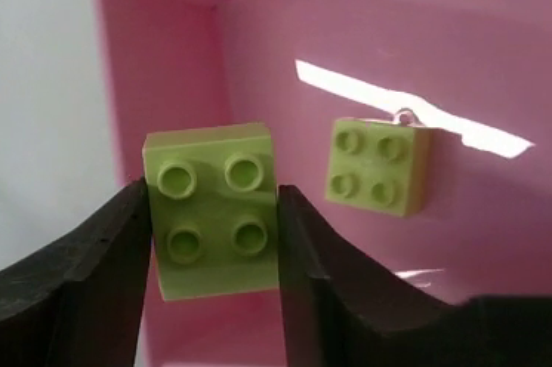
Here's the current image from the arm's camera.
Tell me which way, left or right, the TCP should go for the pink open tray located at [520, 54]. right
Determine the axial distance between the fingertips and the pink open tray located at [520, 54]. ~6 centimetres
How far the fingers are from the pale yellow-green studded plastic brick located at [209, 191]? ~1 centimetre
